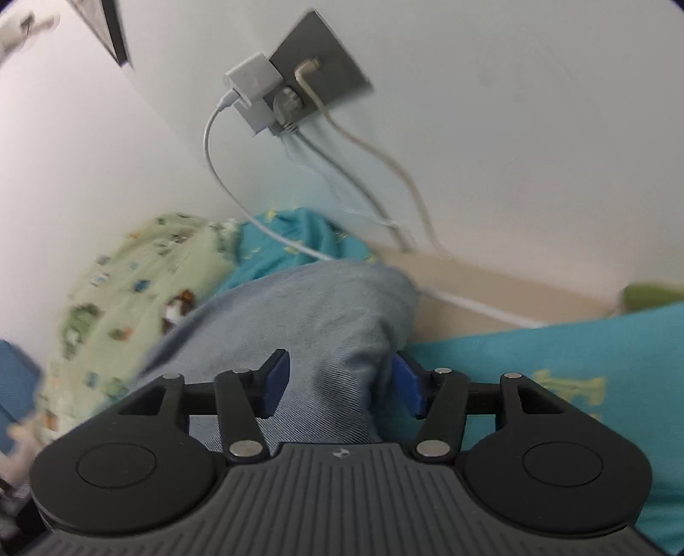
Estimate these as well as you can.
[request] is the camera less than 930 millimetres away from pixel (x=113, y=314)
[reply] yep
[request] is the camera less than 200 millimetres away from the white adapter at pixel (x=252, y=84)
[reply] nope
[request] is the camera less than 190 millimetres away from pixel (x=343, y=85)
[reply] nope
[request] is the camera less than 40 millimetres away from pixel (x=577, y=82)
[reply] nope
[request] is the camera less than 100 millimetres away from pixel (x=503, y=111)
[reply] nope
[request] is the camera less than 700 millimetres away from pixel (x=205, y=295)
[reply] yep
